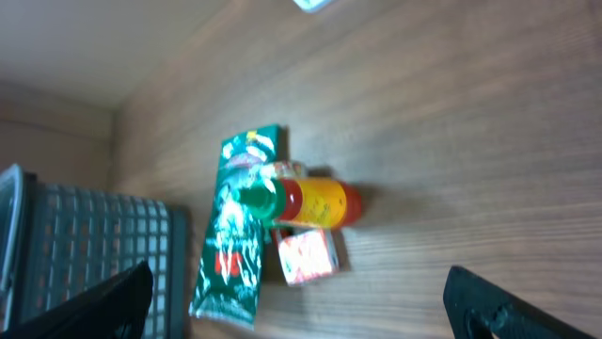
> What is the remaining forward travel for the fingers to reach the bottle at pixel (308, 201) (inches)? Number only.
7.4
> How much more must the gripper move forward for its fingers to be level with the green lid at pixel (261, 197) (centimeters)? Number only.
16.8
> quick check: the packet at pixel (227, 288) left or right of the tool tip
left
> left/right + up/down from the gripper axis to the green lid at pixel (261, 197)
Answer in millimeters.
left by 34 / down by 67
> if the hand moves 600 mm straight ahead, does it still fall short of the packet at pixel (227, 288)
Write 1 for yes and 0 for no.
0
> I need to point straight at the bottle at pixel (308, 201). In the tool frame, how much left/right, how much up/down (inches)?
right by 0.3 / down by 3.3
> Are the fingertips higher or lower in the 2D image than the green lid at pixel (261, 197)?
lower
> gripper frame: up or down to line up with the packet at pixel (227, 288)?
down
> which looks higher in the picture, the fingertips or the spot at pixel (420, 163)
the spot at pixel (420, 163)
